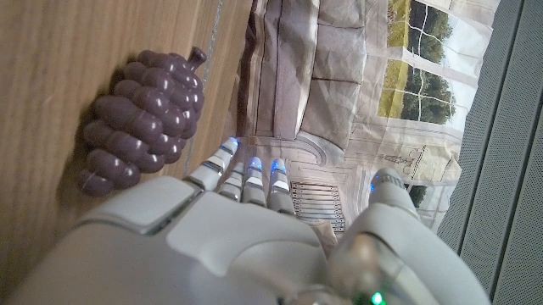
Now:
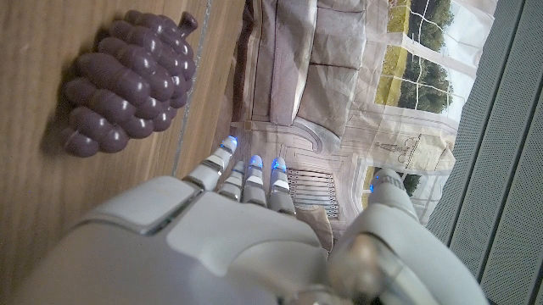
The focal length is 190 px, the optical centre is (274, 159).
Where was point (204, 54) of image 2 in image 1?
[209, 76]
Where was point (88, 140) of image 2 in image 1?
[104, 180]
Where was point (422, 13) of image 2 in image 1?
[421, 28]
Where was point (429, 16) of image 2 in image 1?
[428, 30]
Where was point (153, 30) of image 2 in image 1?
[165, 70]
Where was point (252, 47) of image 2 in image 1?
[255, 65]
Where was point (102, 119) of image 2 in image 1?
[117, 160]
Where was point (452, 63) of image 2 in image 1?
[453, 75]
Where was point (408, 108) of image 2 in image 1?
[411, 119]
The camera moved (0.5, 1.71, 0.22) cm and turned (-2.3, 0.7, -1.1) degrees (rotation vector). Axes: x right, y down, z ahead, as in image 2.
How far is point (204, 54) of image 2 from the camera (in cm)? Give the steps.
Same point in image 1: (209, 76)
Lens distortion: small, but non-square pixels can throw off triangulation
Depth ≈ 34.2 cm
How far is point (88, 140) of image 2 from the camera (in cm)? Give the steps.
Same point in image 1: (104, 180)
Lens distortion: small
With the camera's turn undone = (104, 180) rotated by (2.3, -0.7, 1.1) degrees = (100, 169)
Shift in y = 169 − 140 = 29 px
Pixels from centre = 169 − 159 = 10 px
Depth = (focal length × move down − pixels from centre × move ahead) ÷ shift = (190 × 1.71 − 10 × 0.22) ÷ 29 = (324.9 − 2.2) ÷ 29 = 322.7 ÷ 29 = 11.1 cm
